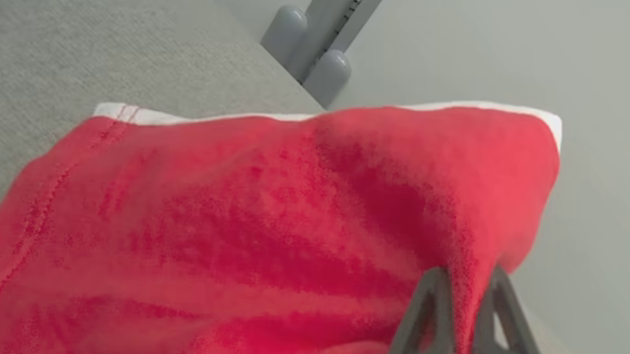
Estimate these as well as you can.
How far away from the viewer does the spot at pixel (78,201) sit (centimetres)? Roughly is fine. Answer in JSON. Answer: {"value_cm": 19}
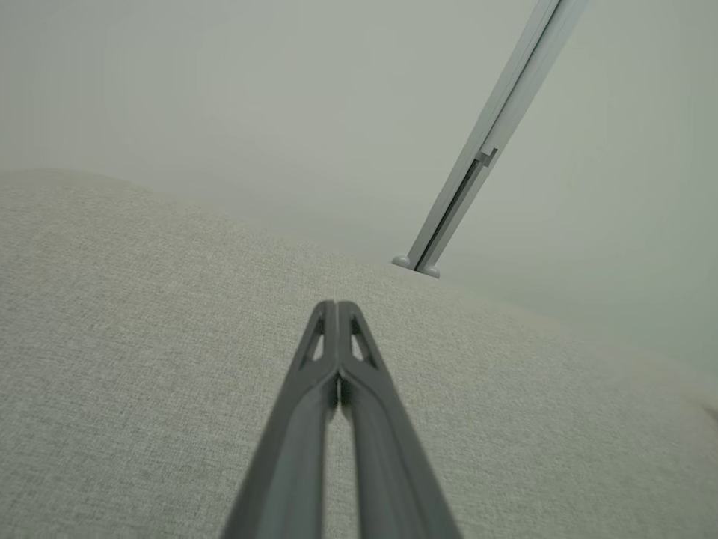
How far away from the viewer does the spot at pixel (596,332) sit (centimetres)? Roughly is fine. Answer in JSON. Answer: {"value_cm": 52}
